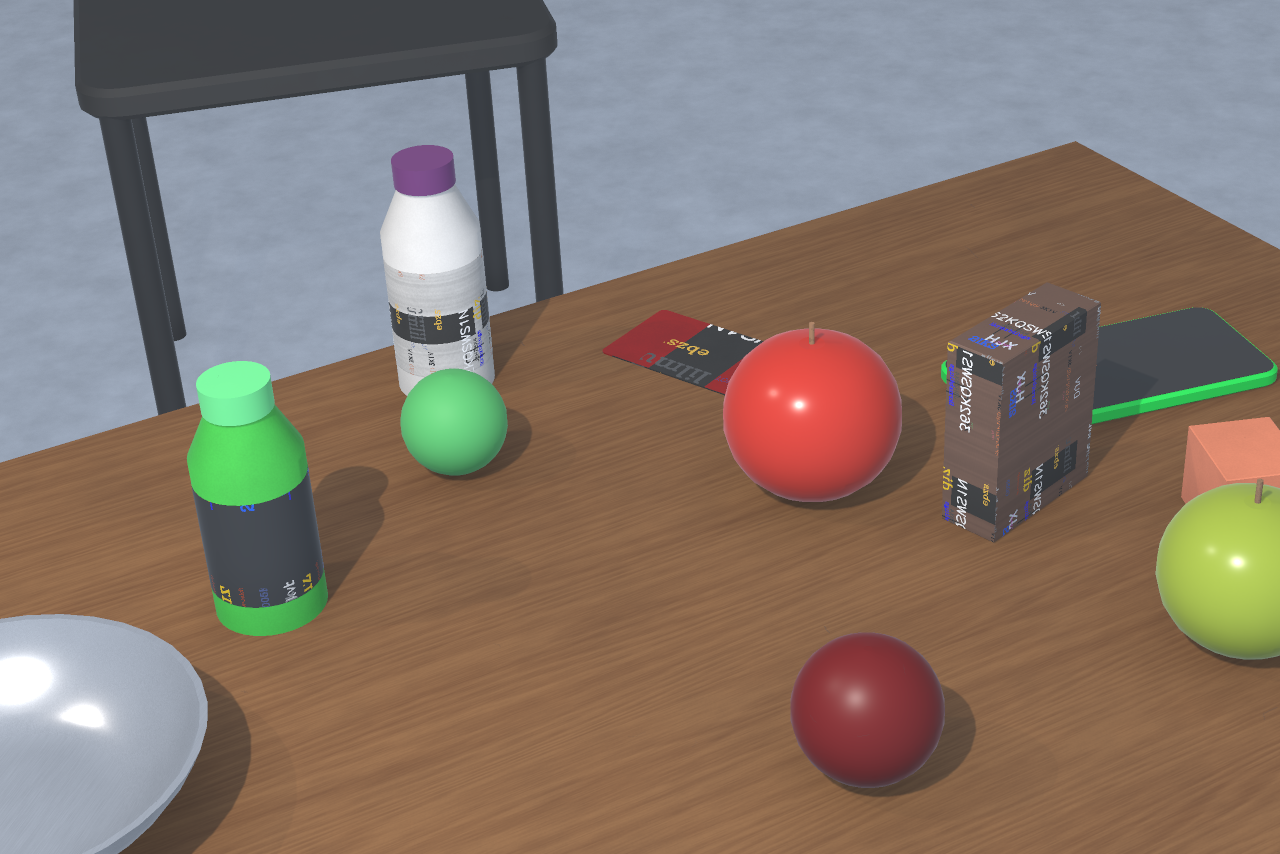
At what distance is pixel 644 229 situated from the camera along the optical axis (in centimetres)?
258.1

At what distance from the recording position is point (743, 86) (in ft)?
9.679

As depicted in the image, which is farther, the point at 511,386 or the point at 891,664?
the point at 511,386

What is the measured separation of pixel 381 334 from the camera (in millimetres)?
2385

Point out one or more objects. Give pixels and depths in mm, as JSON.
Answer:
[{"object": "box", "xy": [1019, 410], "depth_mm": 891}, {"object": "card", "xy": [684, 349], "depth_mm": 1073}]

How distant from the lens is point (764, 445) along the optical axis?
914 mm

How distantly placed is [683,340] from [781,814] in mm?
361

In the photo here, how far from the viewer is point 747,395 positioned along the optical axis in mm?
919

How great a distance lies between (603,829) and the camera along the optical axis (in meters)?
0.774

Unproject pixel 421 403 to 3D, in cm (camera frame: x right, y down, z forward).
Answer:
(-10.0, -1.1, 95.7)

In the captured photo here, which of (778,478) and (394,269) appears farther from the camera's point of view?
(394,269)

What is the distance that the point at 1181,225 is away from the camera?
3.828 feet

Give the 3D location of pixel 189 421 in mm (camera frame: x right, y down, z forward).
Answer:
(-225, -3, 1038)

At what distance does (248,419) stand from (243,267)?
174.7 centimetres

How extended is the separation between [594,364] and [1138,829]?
0.410m

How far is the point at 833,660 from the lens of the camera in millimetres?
765

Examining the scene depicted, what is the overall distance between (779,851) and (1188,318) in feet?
1.419

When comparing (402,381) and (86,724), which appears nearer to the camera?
(86,724)
